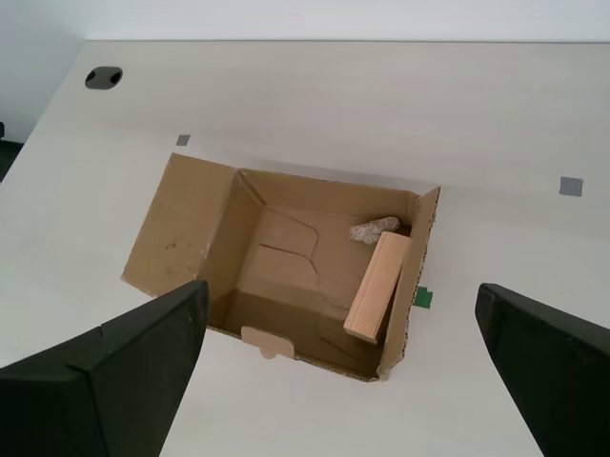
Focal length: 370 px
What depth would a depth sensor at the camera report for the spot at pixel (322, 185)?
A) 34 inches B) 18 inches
B) 18 inches

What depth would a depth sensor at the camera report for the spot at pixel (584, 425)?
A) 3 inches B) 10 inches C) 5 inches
A) 3 inches

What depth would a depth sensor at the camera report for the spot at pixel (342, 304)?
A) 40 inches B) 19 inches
B) 19 inches

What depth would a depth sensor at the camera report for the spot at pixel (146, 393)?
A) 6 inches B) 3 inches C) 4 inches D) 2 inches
B) 3 inches

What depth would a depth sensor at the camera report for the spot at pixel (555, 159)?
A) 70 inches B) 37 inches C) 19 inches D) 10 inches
C) 19 inches

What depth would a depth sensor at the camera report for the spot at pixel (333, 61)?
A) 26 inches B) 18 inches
A) 26 inches

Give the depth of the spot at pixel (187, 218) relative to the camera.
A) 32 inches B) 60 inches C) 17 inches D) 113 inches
C) 17 inches

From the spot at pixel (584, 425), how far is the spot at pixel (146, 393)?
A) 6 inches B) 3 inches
B) 3 inches

